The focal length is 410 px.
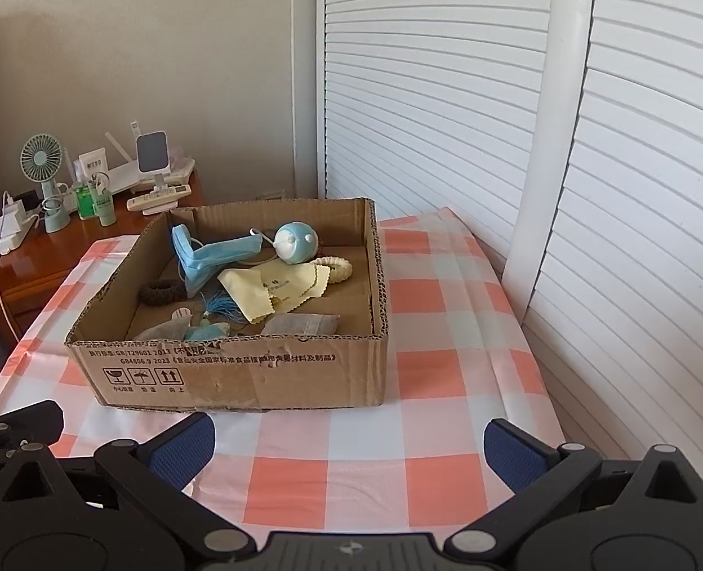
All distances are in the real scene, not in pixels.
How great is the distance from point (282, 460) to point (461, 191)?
18.04 inches

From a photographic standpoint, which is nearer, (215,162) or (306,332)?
(306,332)

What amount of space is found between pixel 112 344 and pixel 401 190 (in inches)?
23.52

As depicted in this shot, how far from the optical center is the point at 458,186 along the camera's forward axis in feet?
1.951

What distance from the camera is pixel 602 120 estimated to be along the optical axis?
305 millimetres

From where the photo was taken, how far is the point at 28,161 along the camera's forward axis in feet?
2.141

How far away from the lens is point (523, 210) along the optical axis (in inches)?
16.93

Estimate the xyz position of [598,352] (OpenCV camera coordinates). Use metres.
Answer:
(0.250, 0.063, 0.369)

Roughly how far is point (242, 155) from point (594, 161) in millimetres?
920

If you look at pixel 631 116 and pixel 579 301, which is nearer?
pixel 631 116

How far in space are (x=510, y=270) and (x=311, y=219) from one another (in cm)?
24.3

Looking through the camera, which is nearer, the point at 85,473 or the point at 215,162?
the point at 85,473

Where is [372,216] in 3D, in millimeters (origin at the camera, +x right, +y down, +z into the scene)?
(22, -73, 441)

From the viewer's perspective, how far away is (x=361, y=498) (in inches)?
10.27

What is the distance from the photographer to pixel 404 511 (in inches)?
9.83

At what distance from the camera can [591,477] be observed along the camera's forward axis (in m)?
0.071

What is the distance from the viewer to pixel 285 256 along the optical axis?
449mm

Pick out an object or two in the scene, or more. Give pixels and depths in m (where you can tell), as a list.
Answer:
- blue face mask (208, 262): 0.404 m
- blue-white ball toy (296, 240): 0.445 m
- yellow cloth (275, 287): 0.426 m
- cream scrunchie (337, 268): 0.451 m
- checked tablecloth (421, 442): 0.296 m
- dark hair tie (161, 291)
